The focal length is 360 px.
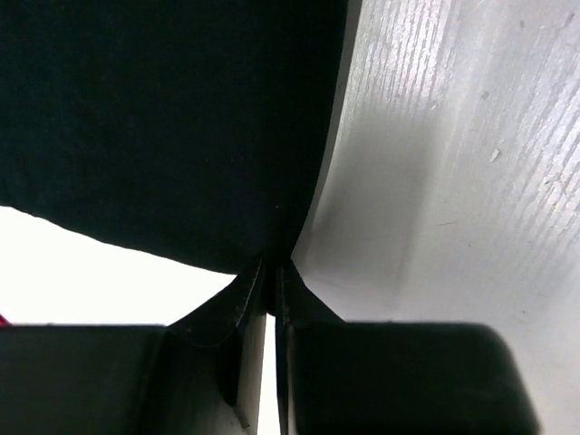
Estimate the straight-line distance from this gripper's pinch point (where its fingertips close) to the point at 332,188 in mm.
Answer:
42

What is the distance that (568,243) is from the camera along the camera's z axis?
0.104m

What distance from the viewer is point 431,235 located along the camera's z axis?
0.398ft

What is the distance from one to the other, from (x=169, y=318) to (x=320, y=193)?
0.127 m

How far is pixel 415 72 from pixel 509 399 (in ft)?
0.319

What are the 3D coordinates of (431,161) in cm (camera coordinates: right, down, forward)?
(4.6, -2.0, 11.2)

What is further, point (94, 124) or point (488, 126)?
point (94, 124)

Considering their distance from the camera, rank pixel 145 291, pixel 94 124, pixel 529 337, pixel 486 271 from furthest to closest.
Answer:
pixel 145 291 → pixel 94 124 → pixel 486 271 → pixel 529 337

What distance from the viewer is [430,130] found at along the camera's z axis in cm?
10.8

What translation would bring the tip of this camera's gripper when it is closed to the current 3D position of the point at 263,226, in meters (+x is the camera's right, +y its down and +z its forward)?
(-0.004, -0.016, -0.003)

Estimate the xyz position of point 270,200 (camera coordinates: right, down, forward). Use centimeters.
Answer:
(-0.6, -0.9, 14.0)

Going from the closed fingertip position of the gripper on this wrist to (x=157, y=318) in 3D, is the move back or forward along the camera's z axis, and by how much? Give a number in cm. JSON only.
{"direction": "forward", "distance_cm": 6.2}

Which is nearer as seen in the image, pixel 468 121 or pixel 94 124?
pixel 468 121

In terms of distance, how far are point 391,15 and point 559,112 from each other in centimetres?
5.2

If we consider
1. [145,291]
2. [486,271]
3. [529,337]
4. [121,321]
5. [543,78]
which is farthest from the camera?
[121,321]

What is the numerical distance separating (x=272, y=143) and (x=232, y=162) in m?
0.019

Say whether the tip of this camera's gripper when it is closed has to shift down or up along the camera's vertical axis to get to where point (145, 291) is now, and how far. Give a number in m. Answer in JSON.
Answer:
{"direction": "down", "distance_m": 0.023}

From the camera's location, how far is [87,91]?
0.493 feet

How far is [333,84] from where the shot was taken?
11.5 cm

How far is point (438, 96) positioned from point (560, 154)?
0.037 metres

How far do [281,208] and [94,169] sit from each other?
3.75 inches

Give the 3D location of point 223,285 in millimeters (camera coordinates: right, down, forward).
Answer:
(-30, 30, 170)

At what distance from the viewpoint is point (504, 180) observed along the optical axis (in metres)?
0.105

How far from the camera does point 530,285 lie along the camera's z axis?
11.4 cm

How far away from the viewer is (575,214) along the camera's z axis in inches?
3.97

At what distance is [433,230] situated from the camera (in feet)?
0.395
